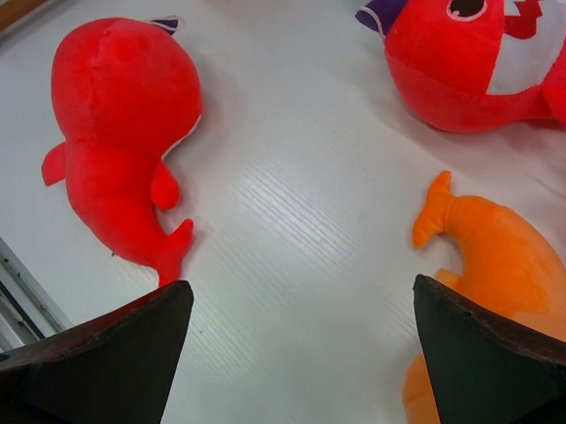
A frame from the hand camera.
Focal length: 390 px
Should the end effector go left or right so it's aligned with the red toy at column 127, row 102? Left.
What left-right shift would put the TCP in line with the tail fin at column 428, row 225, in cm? 9.5 cm to the right.
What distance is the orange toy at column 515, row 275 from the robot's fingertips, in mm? 160 mm.
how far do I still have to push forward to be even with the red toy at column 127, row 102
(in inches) 7.1 in.
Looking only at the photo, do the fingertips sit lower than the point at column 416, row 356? No.
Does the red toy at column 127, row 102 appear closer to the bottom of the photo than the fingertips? No.
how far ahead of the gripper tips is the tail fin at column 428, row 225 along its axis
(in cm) 12.0 cm.
